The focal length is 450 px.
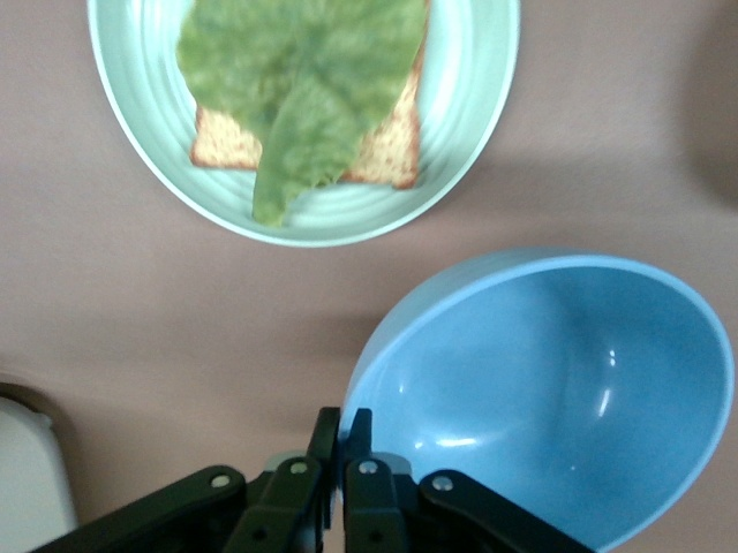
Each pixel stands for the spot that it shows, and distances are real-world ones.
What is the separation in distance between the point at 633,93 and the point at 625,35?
0.030m

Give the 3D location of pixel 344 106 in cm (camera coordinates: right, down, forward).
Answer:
(-1.3, -8.0, 20.4)

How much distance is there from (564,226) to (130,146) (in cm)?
25.0

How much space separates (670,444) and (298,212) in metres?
0.197

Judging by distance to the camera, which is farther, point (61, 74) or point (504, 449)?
point (61, 74)

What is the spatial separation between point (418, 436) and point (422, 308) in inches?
3.40

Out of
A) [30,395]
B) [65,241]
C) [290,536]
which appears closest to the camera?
[290,536]

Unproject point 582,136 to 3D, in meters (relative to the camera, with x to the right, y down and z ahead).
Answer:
(0.117, -0.081, 0.247)

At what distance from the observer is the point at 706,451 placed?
0.488 feet

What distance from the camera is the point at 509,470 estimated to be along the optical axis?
191 millimetres

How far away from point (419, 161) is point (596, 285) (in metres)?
0.118

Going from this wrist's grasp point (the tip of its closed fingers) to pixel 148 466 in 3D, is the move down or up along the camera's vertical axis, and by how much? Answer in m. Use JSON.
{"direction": "down", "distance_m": 0.064}

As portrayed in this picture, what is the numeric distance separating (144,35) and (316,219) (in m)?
0.124

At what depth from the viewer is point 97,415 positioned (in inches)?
11.45

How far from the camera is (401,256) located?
0.264 metres

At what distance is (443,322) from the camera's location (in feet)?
0.582

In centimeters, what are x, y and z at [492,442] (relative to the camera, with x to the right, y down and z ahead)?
(5.3, 7.1, 19.5)

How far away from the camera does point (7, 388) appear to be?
0.285m

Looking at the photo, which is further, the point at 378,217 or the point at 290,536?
the point at 378,217

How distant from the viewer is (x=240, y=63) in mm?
207

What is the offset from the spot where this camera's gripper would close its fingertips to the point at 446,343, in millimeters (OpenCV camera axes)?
(41, -37, 19)

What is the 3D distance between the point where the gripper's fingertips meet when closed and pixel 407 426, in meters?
0.035

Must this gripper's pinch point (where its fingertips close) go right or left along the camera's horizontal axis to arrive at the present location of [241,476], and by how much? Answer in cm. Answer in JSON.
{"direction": "left", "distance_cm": 2.3}

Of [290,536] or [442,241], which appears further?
[442,241]

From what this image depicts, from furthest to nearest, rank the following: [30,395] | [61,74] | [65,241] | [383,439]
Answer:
[30,395] → [65,241] → [61,74] → [383,439]

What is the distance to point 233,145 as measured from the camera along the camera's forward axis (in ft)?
0.734

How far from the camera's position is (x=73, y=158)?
24.7cm
